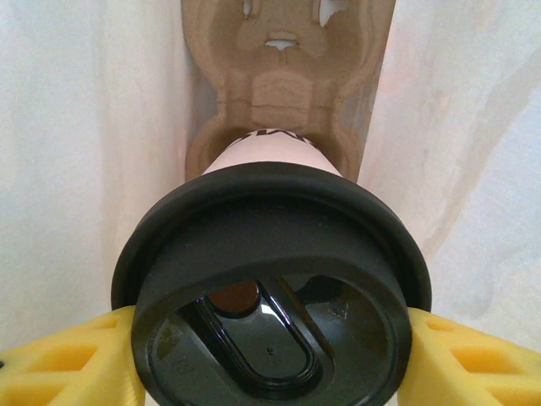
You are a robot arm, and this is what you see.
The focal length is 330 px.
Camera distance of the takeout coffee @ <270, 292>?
approx. 7.3 cm
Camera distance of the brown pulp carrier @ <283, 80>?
approx. 16.3 cm
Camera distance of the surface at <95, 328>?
approx. 7.8 cm
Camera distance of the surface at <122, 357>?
approx. 7.4 cm
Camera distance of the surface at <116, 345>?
approx. 7.2 cm
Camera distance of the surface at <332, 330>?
approx. 7.8 cm
